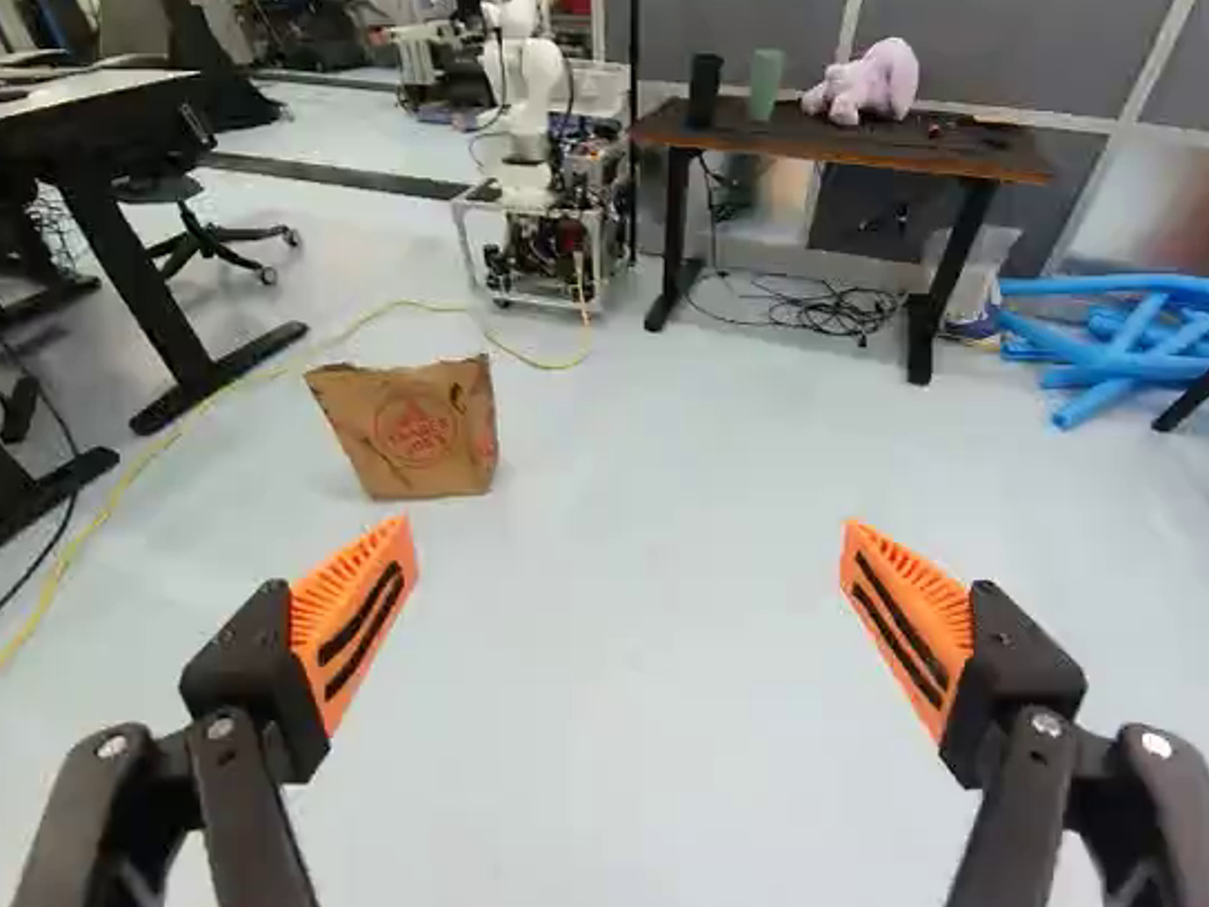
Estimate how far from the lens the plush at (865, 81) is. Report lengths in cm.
about 148.8cm
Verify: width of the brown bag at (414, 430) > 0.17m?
yep
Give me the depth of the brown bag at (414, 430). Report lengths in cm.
about 122.2cm
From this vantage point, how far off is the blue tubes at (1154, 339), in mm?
about 1553mm
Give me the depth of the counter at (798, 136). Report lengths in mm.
about 1432mm
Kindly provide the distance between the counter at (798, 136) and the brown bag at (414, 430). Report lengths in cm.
about 125.4cm
